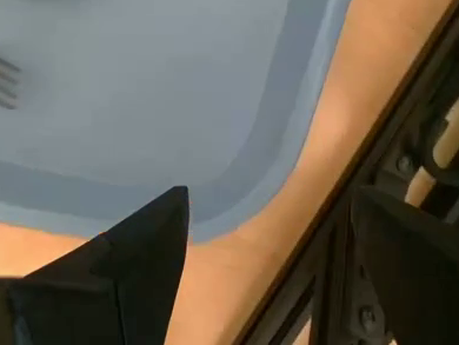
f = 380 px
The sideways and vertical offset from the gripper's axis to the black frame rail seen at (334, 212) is 4.3 cm right and 5.2 cm down.
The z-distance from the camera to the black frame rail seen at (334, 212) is 19.8 cm.
